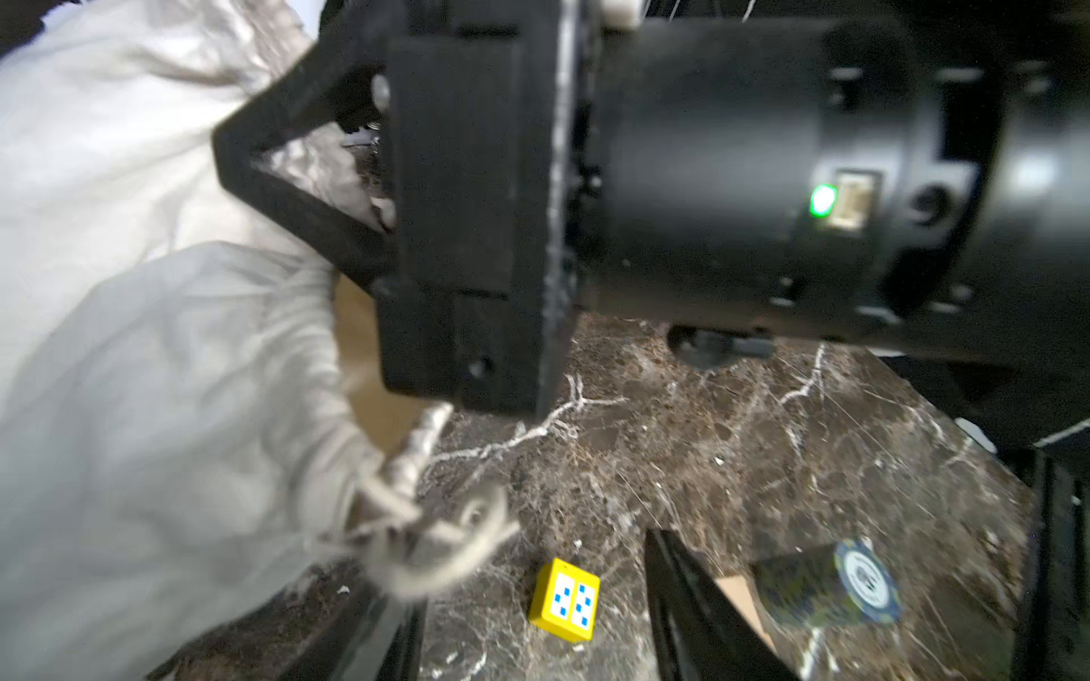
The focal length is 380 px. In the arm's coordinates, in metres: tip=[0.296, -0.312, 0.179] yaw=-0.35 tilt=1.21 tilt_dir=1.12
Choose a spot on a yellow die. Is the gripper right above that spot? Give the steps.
Yellow die: at (565, 601)
Spot straight below the gripper: (460, 628)
Error right in the image ≈ 0.054 m
Error up in the image ≈ 0.010 m
Image right, in the arm's axes = (cos(yaw), sin(yaw)) = (cos(-0.35), sin(-0.35)) = (0.939, -0.343)
Image up, in the arm's axes = (-sin(yaw), cos(yaw)) = (0.343, 0.939)
Move = error right × image right + error up × image up = 0.054 × (0.939, -0.343) + 0.010 × (0.343, 0.939) = (0.054, -0.009) m
New position = tip + move = (0.296, -0.312) + (0.054, -0.009) = (0.350, -0.321) m
Length of the move = √(0.054² + (-0.009)²) = 0.055 m
Lined up (within 0.02 m)? 0.055 ≥ 0.02, so no
